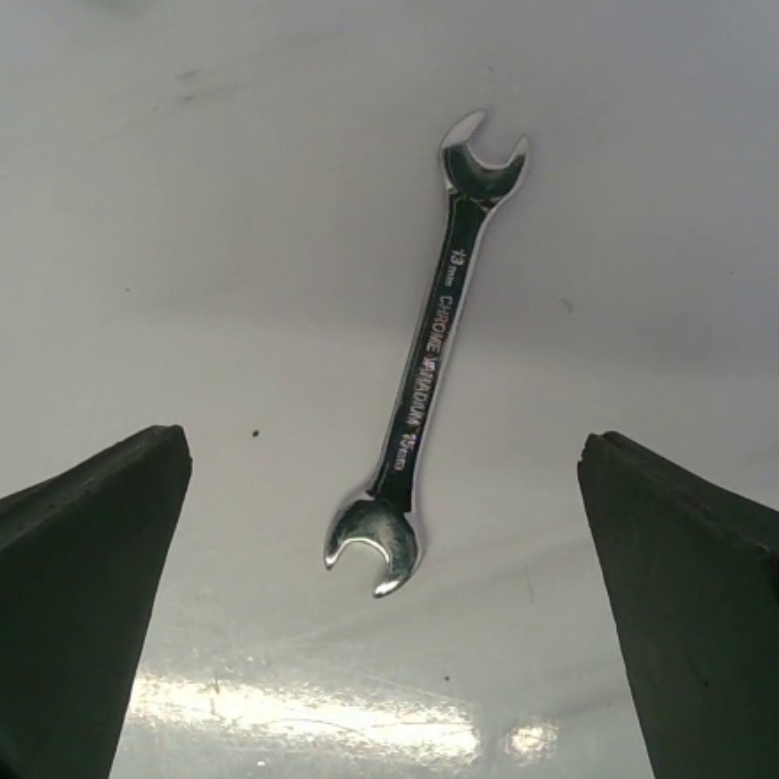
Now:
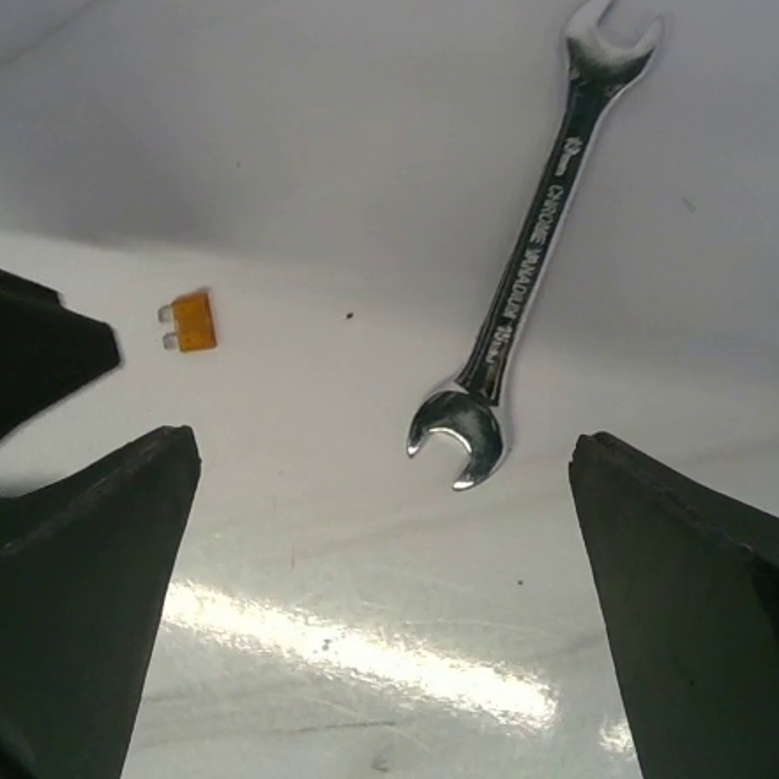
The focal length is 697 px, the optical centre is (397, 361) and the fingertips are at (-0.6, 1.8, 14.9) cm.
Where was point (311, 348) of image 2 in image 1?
[220, 469]
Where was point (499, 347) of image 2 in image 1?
[405, 454]
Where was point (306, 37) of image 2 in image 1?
[189, 160]
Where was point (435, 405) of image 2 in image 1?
[348, 516]
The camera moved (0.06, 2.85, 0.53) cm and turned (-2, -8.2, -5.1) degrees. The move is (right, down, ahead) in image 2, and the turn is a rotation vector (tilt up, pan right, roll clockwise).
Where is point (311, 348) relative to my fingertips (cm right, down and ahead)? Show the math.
Match in image 1: (220, 469)
Lens distortion: small
Corrected for the turn = (220, 469) rotated by (2, 8.2, 5.1) degrees = (316, 430)
Disparity in y = 430 - 348 = 82 px
Pixels from centre = 430 - 361 = 69 px
Depth = (focal length * move down - pixels from centre * move ahead) / disparity = (697 * 2.85 - 69 * 0.53) / 82 = (1986.45 - 36.57) / 82 = 1949.88 / 82 = 23.8 cm
Right of the camera = (x - centre x) * depth / focal length = (311 - 397) * 23.8 / 697 = -2.9 cm
Down from the camera = (y - centre y) * depth / focal length = (348 - 361) * 23.8 / 697 = -0.4 cm
From the fingertips = (right, down, depth) - fingertips = (-2.9, -0.4, 23.8) - (-0.6, 1.8, 14.9) = (-2.3, -2.2, 8.9) cm
Is that point where the fingertips would close? no
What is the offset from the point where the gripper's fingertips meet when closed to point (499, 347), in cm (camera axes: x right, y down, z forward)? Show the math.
Match in image 1: (405, 454)
Lens distortion: small
Corrected for the turn = (405, 454) rotated by (2, 8.2, 5.1) degrees = (498, 435)
Disparity in y = 435 - 347 = 88 px
Pixels from centre = 435 - 361 = 74 px
Depth = (focal length * move down - pixels from centre * move ahead) / disparity = (697 * 2.85 - 74 * 0.53) / 88 = (1986.45 - 39.22) / 88 = 1947.23 / 88 = 22.1 cm
Right of the camera = (x - centre x) * depth / focal length = (499 - 397) * 22.1 / 697 = 3.2 cm
Down from the camera = (y - centre y) * depth / focal length = (347 - 361) * 22.1 / 697 = -0.4 cm
From the fingertips = (right, down, depth) - fingertips = (3.2, -0.4, 22.1) - (-0.6, 1.8, 14.9) = (3.8, -2.2, 7.2) cm
Is that point where the fingertips would close? no
